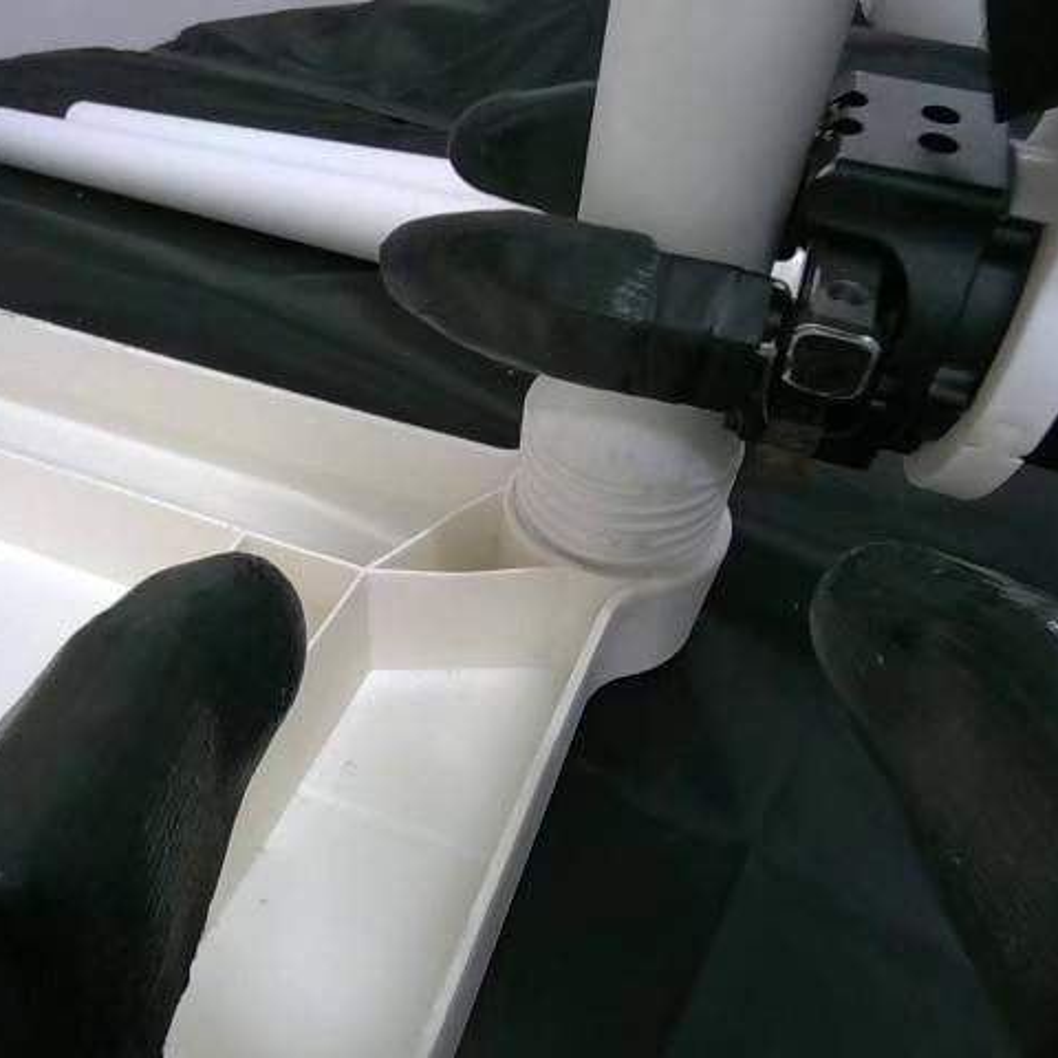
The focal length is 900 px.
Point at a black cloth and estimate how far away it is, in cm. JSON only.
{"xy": [724, 898], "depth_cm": 21.3}
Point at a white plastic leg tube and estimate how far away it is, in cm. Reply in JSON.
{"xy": [336, 210], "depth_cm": 45.5}
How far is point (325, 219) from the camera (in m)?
0.46
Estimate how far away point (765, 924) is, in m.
0.21
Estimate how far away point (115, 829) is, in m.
0.06
